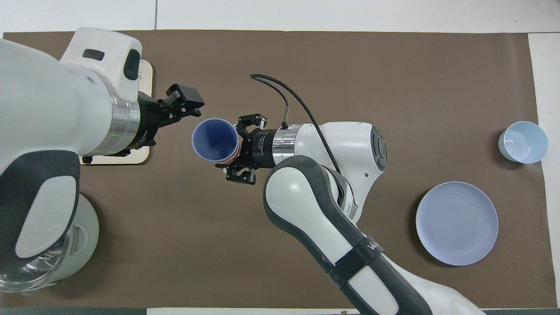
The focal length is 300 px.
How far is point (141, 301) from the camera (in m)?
0.807
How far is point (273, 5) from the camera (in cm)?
91.4
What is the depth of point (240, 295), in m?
0.816
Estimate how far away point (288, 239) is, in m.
0.833
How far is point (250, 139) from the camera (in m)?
0.587
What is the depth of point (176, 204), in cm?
84.4
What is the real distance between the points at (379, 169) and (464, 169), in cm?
56.3
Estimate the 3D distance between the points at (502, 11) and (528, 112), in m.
0.320
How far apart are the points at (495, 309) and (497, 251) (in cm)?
15.2
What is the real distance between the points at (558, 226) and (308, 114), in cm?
76.3
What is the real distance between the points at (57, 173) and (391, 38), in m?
0.914
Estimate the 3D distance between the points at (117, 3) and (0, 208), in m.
0.934
